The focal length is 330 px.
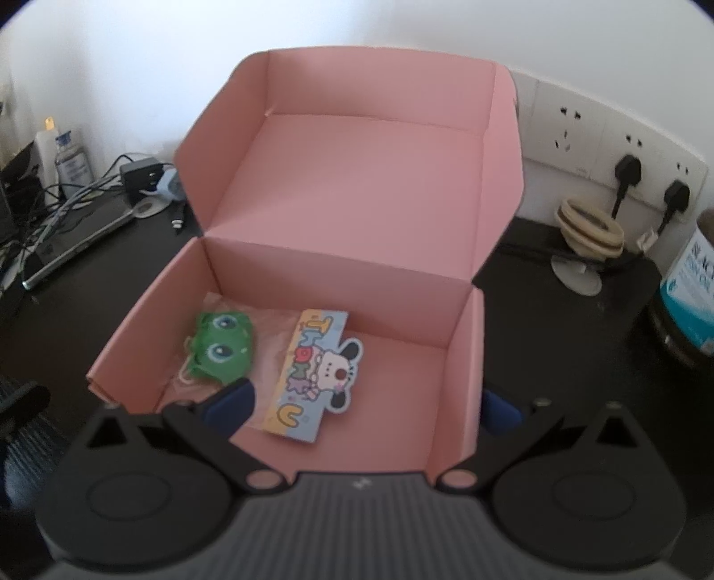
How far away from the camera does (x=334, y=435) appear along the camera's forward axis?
0.559ft

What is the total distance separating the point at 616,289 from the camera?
26.0cm

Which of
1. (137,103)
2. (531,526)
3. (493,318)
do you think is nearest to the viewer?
(531,526)

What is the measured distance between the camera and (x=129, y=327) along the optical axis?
0.142 m

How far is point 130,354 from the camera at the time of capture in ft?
0.464

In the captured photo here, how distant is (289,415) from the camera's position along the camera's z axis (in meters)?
0.164

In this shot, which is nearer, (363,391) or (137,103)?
(363,391)

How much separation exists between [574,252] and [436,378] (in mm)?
230

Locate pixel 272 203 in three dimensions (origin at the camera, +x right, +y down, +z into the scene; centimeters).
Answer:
(-5.6, -6.5, 19.9)

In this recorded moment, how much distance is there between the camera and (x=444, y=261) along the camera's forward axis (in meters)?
0.178

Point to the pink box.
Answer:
[339, 285]

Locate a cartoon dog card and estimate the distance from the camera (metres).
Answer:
[312, 374], 0.184 metres

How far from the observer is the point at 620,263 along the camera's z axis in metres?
0.280

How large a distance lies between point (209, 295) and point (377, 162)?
0.478 feet

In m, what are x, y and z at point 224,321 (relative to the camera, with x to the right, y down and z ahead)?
(-0.085, 0.011, 0.197)

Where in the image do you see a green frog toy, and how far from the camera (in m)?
[221, 348], 0.184 m

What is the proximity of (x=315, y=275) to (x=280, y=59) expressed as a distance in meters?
0.177

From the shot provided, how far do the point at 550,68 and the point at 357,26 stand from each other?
20.0 centimetres

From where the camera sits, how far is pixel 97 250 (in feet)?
0.917

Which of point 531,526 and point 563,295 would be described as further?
point 563,295
